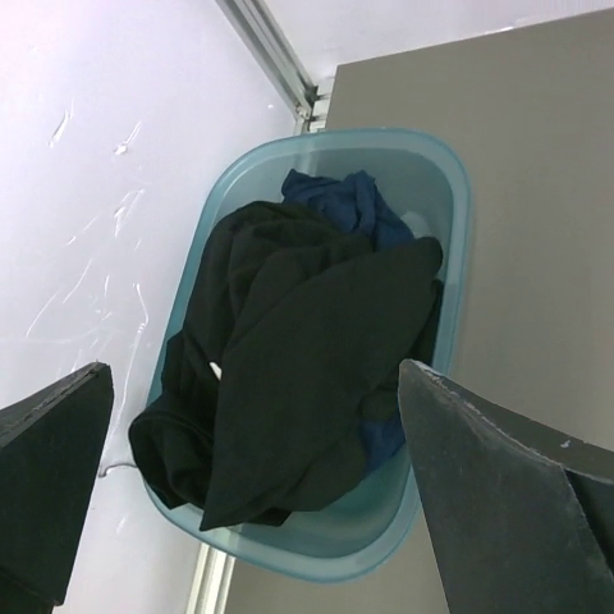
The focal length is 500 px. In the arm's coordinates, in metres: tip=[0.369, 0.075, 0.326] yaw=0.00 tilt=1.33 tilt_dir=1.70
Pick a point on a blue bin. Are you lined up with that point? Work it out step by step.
Blue bin: pixel (335, 544)
Going straight down, the gripper lands at: (439, 474)
Gap right in the picture ≈ -0.074 m
Gap up in the picture ≈ -0.050 m
Picture right, in the arm's axes = (cos(yaw), sin(yaw)) = (cos(0.00), sin(0.00)) = (1.000, 0.000)
Picture up, in the arm's axes = (-sin(yaw), cos(yaw)) = (0.000, 1.000)
Move = gap right * picture right + gap up * picture up = -0.074 * (1.000, 0.000) + (-0.050) * (0.000, 1.000) = (-0.074, -0.050) m
Goal = tip + move = (0.369, 0.075) + (-0.074, -0.050) = (0.295, 0.025) m
Length of the move = sqrt((-0.074)^2 + (-0.050)^2) = 0.089 m
Lined up (within 0.02 m)? 0.089 >= 0.02, so no
